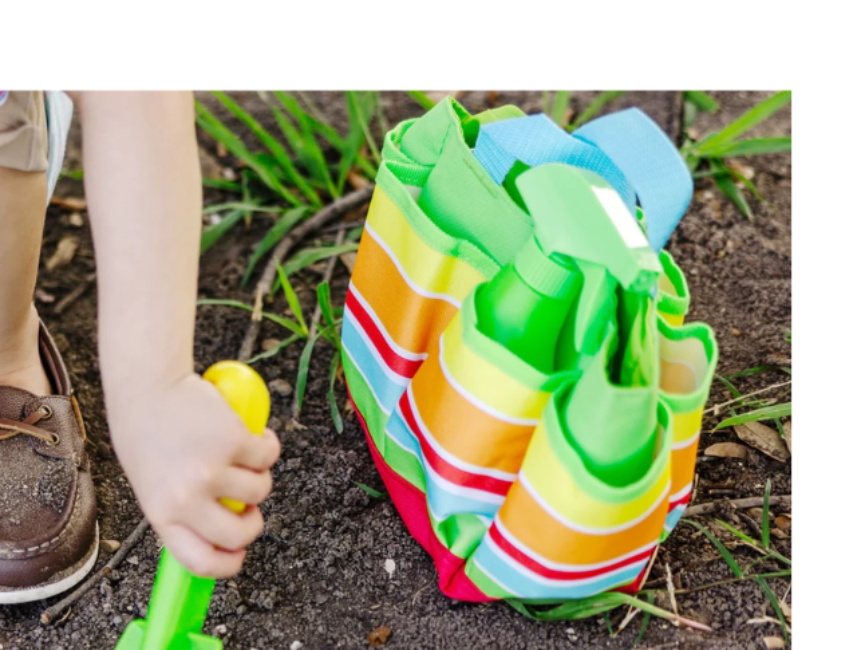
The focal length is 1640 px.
> Camera distance of the striped gardening tote? Reply in plain English.
Estimated at 0.657 metres.
> Please tell me the depth of pixel (741,574) as seen from the camera. Reply in plain English.
Somewhere near 0.731 metres.
> How far does the brown leather boat shoe lie from the point of view of this shot? Reply in plain English.
Maybe 0.744 metres.
> Based on this photo, what's the distance between the brown leather boat shoe located at (12,488) and the striped gardening tote located at (526,355)? Reply in plain English.
I'd say 0.245 metres.
> what is distance of pixel (616,237) to the camera
Reply in plain English.
0.626 metres or so.
> I'd like the distance from the camera to pixel (311,633). Reply in plain English.
Approximately 0.718 metres.
